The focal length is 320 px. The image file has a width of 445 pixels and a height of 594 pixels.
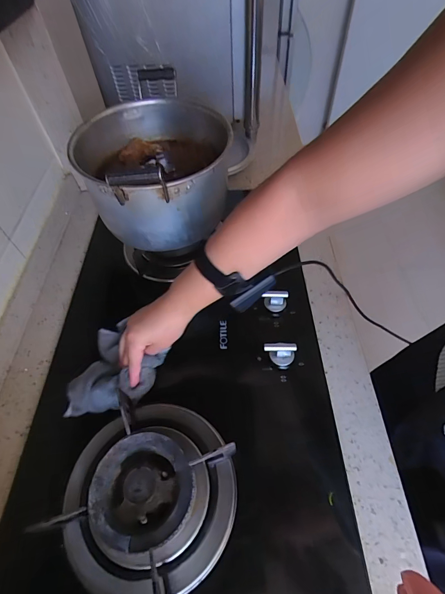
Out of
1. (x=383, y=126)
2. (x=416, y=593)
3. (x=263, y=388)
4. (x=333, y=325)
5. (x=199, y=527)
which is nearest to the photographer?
(x=416, y=593)

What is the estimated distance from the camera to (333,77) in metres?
2.03

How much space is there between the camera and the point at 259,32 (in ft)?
2.28

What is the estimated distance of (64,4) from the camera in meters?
0.63

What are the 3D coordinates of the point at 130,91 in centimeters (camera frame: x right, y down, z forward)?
(-23.3, -52.1, 81.5)

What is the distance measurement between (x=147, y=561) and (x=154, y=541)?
45mm

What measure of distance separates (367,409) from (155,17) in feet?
2.96

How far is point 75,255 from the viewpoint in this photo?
0.63 m

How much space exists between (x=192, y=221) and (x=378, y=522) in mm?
444

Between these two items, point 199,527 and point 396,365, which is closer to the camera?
point 199,527

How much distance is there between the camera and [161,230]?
46.3 centimetres

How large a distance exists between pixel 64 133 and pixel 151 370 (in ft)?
1.72

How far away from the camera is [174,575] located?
1.084 feet

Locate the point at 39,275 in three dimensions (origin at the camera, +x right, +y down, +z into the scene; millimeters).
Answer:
(-333, -40, 582)

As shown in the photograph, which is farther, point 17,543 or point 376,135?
point 17,543

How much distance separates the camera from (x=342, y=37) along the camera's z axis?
1.83 metres

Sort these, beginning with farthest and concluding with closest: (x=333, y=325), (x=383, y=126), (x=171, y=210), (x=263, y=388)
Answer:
(x=263, y=388)
(x=333, y=325)
(x=171, y=210)
(x=383, y=126)

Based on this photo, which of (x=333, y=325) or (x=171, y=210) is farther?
(x=333, y=325)

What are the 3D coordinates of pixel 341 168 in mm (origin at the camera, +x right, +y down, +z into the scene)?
(99, -107, 268)

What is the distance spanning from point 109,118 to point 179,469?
0.52 metres

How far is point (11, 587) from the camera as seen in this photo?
414 mm

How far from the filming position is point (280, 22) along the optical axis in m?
1.28

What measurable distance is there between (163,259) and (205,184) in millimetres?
187
